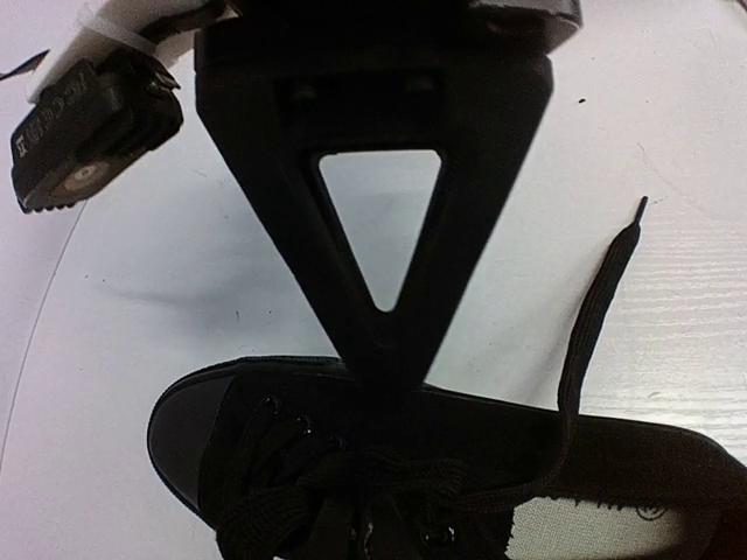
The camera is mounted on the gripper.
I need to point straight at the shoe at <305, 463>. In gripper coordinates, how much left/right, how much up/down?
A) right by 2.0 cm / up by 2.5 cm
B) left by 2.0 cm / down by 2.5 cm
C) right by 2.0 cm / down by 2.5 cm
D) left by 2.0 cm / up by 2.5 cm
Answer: B
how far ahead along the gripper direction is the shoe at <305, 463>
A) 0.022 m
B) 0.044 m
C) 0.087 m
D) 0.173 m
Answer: A
